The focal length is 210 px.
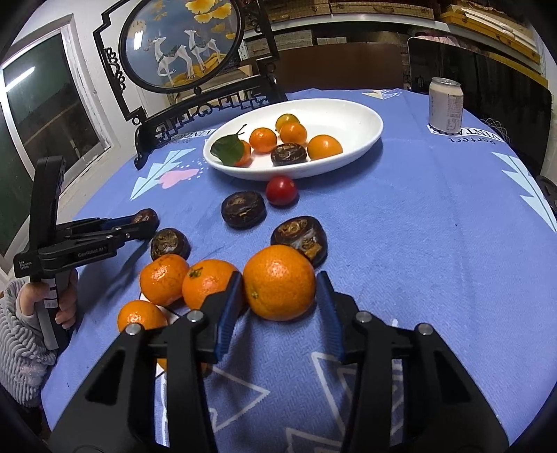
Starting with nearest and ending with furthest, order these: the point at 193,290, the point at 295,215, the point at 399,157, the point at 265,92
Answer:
the point at 193,290 → the point at 295,215 → the point at 399,157 → the point at 265,92

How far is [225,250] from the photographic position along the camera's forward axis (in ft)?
0.610

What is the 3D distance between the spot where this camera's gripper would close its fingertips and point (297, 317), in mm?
29

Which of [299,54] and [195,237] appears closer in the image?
[195,237]

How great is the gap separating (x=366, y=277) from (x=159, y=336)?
0.130 metres

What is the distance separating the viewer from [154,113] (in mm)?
1190

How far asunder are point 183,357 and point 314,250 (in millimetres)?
110

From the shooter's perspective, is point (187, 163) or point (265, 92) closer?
point (187, 163)

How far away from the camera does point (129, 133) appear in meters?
1.073

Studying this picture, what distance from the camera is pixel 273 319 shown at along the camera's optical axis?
11.7cm

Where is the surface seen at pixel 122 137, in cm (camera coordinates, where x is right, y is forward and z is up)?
(-101.4, 103.8, 53.9)

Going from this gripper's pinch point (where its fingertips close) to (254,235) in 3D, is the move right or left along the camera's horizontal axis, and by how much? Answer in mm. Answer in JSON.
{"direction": "left", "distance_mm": 23}

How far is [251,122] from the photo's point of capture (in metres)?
0.359

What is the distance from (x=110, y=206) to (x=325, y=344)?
0.428 m

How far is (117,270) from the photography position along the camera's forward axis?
0.197 m

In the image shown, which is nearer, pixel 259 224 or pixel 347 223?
pixel 347 223

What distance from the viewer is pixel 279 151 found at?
9.16 inches

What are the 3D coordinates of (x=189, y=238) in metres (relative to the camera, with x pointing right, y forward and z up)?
(-0.092, 0.207, -0.018)

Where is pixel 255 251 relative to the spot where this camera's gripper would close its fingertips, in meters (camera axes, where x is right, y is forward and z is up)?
(-0.020, 0.049, 0.011)

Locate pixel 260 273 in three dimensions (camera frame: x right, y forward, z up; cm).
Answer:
(-1.0, 11.4, -2.9)

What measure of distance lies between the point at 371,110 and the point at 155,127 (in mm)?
488

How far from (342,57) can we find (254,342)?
116.9cm

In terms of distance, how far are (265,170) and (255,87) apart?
1.152 feet

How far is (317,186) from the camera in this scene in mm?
219

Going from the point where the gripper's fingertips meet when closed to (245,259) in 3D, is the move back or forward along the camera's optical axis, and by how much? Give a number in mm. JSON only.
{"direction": "forward", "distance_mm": 45}

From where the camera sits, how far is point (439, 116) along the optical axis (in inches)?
9.55

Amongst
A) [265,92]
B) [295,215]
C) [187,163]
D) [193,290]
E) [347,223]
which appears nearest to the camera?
[193,290]
